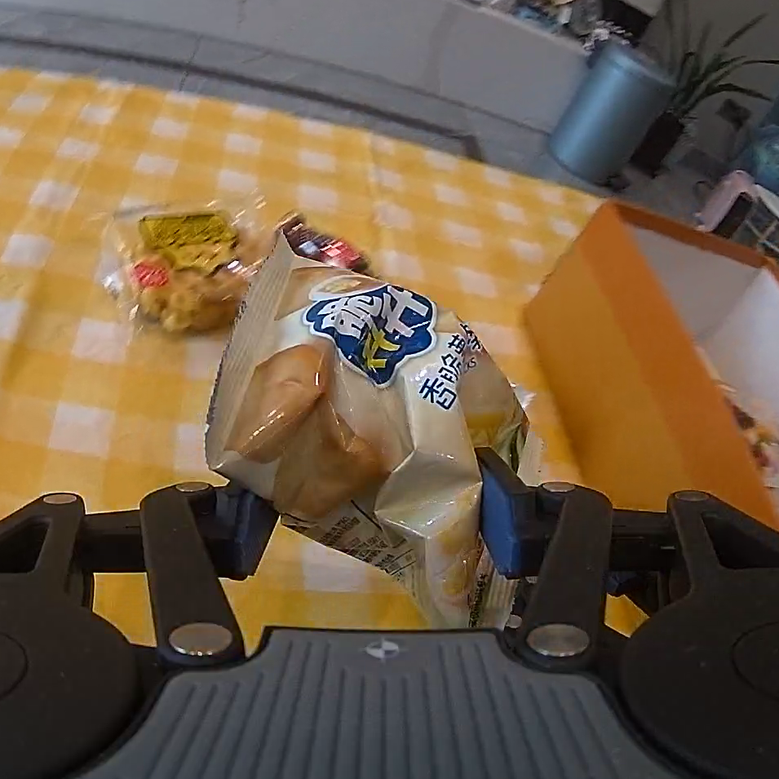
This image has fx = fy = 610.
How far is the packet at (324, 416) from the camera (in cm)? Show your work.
Physical span ≈ 5.8 cm
Opposite edges: (219, 371), (480, 482)
Span in pixels = √((480 - 219)² + (482 - 371)²) = 284 px
Distance from the camera = focal length · physical span / span in pixels = 610 · 5.8 / 284 = 12.5 cm
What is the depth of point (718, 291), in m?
0.469
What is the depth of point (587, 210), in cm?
61.7
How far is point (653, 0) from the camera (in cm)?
173.4
